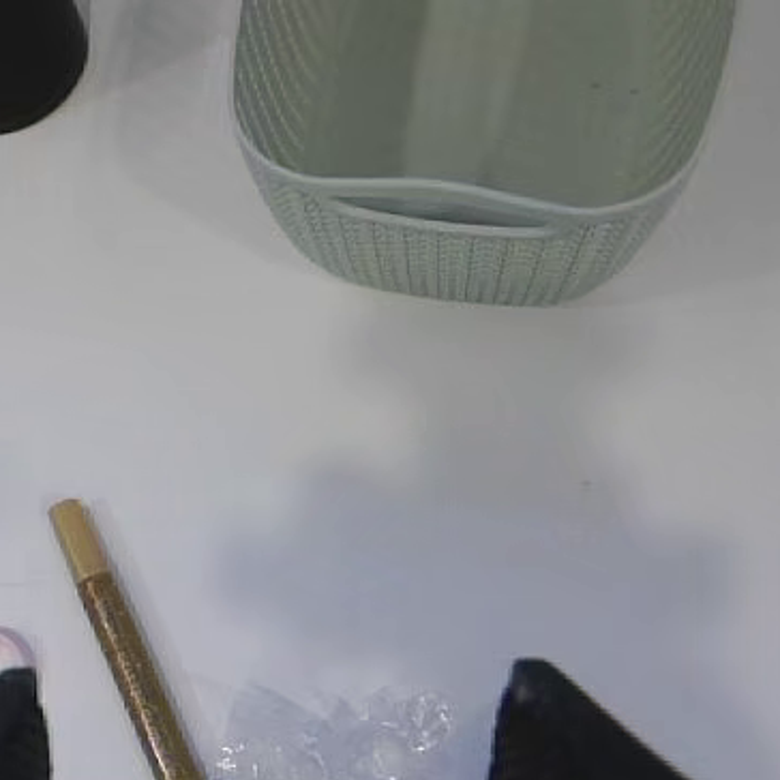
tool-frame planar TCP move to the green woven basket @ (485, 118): 9 cm to the right; 3 cm up.
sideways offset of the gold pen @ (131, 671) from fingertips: 4 cm to the left.
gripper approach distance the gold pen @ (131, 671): 20 cm.
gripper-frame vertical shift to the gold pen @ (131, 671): 14 cm down.
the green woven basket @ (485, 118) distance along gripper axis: 34 cm.
